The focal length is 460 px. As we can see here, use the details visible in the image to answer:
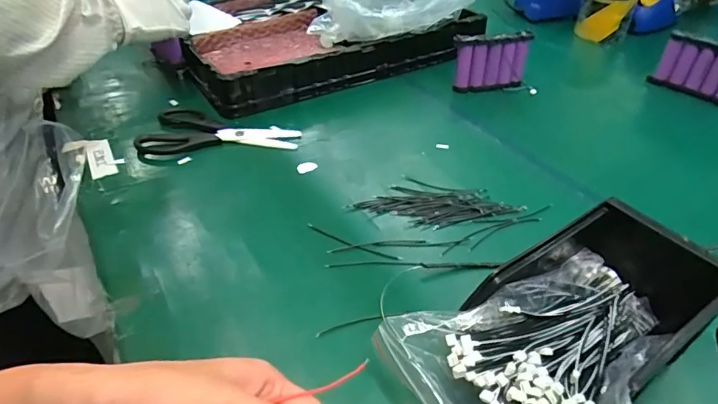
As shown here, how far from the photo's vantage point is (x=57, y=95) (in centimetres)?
66.9

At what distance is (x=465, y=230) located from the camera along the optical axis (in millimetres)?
453

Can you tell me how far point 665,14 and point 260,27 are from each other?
31.13 inches

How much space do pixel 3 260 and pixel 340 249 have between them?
50.9 cm

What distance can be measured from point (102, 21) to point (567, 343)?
53.2 cm

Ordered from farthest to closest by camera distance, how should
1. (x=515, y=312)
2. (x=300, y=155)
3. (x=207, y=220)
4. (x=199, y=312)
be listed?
(x=300, y=155) > (x=207, y=220) > (x=199, y=312) > (x=515, y=312)

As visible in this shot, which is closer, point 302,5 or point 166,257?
point 166,257

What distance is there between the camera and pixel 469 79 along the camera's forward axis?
0.685 m

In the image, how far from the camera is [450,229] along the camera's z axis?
17.89 inches

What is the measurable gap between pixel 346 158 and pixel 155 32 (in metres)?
0.285

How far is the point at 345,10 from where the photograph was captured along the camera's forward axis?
0.667m

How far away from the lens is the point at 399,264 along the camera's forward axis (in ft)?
1.345

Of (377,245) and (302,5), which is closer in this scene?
(377,245)

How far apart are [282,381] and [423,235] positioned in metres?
0.221

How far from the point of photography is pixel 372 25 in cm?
68.0

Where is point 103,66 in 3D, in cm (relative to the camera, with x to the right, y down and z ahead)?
(-40.2, -21.4, 72.2)

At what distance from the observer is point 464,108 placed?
0.678m

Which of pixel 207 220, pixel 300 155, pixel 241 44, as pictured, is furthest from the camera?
pixel 241 44

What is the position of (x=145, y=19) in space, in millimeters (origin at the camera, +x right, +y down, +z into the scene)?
(-259, -221, 555)

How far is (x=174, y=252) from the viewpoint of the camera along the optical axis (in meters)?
0.419

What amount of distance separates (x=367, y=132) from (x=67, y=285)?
45.1 centimetres

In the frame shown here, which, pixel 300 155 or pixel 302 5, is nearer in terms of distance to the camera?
pixel 300 155

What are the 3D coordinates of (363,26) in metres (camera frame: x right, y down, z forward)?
(0.007, -0.263, 0.687)
